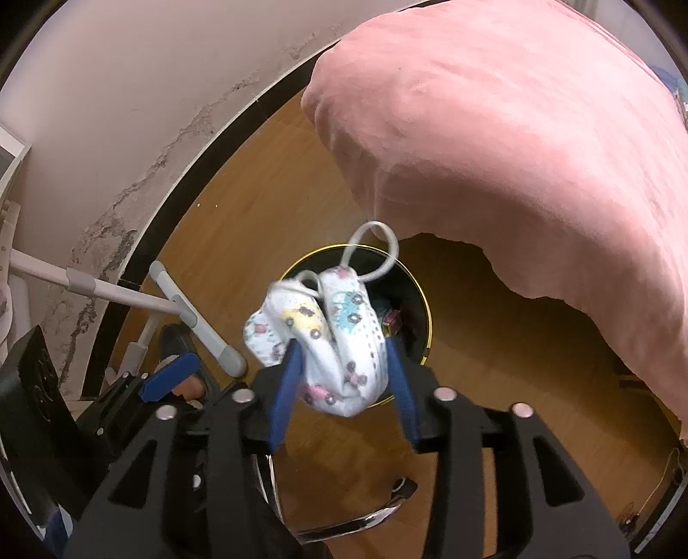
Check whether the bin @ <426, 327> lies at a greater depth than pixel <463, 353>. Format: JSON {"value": false}
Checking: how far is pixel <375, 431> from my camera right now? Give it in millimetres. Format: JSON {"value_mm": 528}
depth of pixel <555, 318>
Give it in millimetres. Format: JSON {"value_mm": 503}
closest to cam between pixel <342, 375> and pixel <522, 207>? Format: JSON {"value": "pixel <342, 375>"}
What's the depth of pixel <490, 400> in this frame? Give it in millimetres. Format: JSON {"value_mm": 495}
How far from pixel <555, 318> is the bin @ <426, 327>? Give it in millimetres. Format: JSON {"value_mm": 446}
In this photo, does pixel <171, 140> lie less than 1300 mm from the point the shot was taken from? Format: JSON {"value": true}
